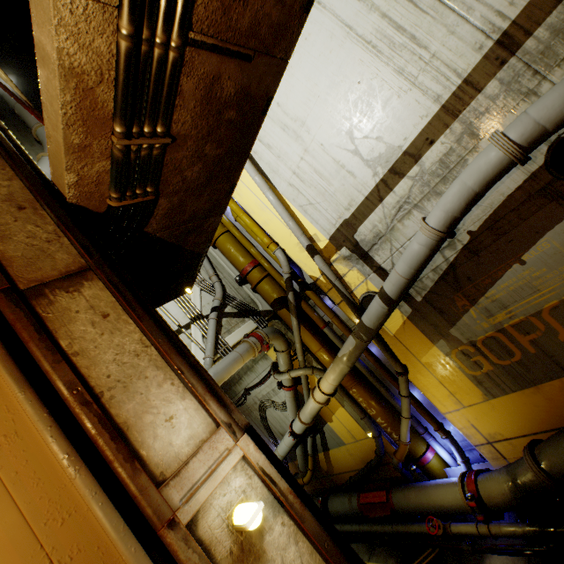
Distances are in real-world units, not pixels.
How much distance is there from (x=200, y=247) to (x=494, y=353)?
6.63 meters

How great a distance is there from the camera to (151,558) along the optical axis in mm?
1270

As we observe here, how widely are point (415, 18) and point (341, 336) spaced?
25.2 ft

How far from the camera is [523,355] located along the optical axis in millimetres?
5949

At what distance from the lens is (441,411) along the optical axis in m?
7.62

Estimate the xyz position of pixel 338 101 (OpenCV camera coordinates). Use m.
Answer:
(1.24, -3.92, 6.14)

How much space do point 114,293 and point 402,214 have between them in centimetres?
602

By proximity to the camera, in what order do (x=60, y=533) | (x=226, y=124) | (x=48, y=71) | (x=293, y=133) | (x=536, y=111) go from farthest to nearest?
(x=293, y=133)
(x=536, y=111)
(x=226, y=124)
(x=48, y=71)
(x=60, y=533)

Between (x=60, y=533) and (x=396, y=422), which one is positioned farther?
(x=396, y=422)

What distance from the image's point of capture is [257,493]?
159 cm

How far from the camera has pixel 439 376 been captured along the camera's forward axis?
7262 mm

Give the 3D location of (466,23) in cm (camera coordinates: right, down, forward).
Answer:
(299, -419, 457)

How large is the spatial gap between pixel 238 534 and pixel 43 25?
2814 mm

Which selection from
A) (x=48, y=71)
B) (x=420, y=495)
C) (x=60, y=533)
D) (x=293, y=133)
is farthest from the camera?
(x=420, y=495)

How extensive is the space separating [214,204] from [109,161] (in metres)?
1.58

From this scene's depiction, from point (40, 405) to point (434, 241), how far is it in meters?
5.46

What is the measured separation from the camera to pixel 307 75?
630 cm

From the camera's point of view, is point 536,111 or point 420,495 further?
point 420,495

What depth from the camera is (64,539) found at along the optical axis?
4.06ft

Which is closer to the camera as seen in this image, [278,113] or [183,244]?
[183,244]

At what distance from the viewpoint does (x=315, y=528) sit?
61.8 inches

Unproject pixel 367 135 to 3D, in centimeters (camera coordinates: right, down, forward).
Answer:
(183, -316, 607)

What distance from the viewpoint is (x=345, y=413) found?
991 cm
